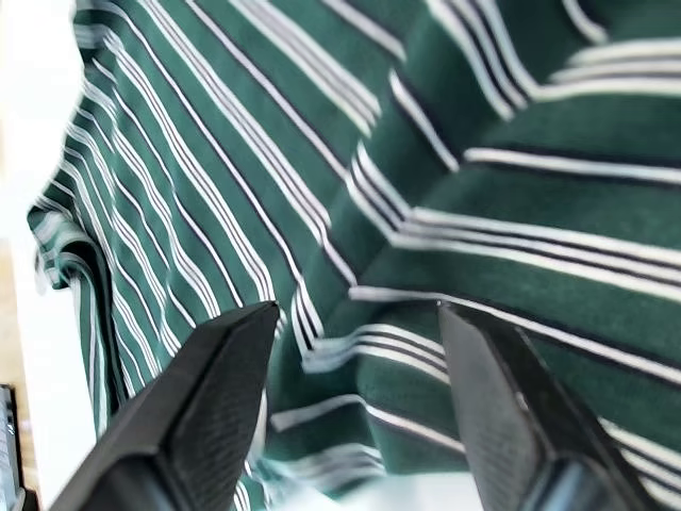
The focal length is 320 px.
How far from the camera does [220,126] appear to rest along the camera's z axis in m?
0.15

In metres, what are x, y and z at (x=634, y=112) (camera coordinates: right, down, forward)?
(0.066, -0.038, 0.073)

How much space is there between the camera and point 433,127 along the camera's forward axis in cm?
9.1

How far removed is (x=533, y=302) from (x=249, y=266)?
0.11 meters

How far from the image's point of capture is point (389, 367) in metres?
0.11

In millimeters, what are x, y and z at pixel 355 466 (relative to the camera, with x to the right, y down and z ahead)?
(3, 69, 118)

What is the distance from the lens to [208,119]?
151 mm

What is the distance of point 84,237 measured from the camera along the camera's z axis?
0.25m

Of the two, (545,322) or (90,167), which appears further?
(90,167)

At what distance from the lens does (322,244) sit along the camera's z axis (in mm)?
107

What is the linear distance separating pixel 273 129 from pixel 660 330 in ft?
0.46

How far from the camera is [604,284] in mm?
81

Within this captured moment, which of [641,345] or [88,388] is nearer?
[641,345]

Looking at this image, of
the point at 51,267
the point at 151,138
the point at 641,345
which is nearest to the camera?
the point at 641,345

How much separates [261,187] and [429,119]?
73 mm

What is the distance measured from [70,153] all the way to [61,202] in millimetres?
45

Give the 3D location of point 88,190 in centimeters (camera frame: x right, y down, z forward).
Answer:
(-19.8, -6.8, 24.6)

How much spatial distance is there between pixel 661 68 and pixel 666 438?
0.09 meters

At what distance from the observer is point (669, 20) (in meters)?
0.07

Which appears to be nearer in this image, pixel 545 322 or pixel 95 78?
pixel 545 322

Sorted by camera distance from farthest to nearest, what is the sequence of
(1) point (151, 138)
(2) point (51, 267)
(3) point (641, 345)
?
(2) point (51, 267) → (1) point (151, 138) → (3) point (641, 345)

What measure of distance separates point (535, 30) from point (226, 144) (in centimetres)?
12.1

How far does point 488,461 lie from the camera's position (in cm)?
6.7
